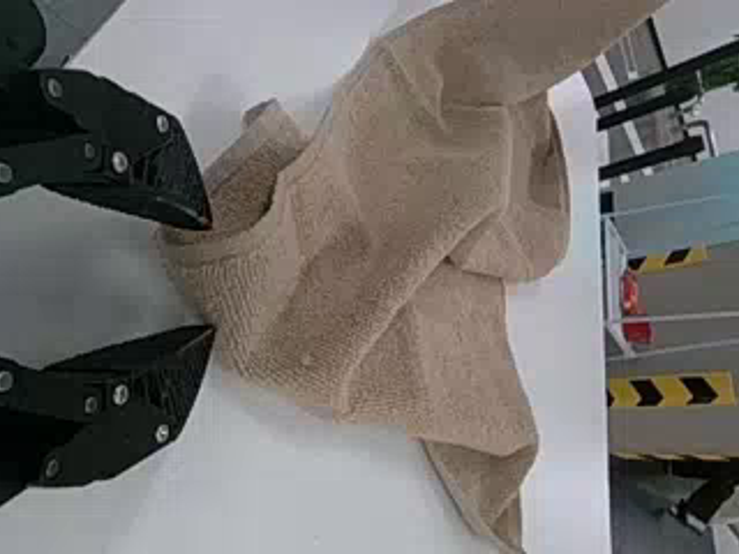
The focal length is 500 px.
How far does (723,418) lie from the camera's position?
1977 mm

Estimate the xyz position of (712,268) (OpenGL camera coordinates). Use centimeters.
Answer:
(148.2, 3.5, -210.1)

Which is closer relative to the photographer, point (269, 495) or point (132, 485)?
point (132, 485)

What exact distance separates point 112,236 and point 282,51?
0.499ft

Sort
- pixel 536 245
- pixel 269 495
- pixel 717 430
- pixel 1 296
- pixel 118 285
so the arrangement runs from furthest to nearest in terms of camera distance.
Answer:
pixel 717 430, pixel 536 245, pixel 269 495, pixel 118 285, pixel 1 296

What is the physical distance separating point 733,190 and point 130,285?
2708mm

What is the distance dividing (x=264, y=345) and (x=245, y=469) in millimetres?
53

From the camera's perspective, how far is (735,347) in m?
1.862

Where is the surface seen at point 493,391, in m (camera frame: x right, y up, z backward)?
(0.084, -0.078, -0.339)

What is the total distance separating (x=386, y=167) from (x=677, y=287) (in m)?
2.282

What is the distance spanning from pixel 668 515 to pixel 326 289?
474.0 centimetres

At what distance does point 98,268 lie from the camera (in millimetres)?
182

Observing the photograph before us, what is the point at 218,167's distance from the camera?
0.730 feet

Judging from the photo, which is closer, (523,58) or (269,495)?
(269,495)

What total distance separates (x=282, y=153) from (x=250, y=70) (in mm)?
49

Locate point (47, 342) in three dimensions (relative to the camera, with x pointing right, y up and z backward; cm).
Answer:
(-10.6, -2.2, -16.7)

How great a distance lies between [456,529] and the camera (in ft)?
1.021

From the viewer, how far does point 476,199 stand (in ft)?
1.022

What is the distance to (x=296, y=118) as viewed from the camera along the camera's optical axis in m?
0.279

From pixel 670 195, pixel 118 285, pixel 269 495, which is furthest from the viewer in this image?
pixel 670 195

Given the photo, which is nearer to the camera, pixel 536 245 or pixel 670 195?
pixel 536 245

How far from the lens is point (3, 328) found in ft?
0.521

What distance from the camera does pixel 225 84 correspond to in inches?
9.65
